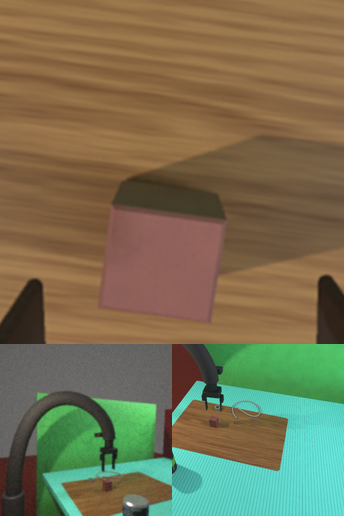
range point (60, 9) to the block at pixel (162, 252): 96mm
point (60, 9) camera depth: 249mm
lens-to-block at pixel (162, 252) distance: 213mm
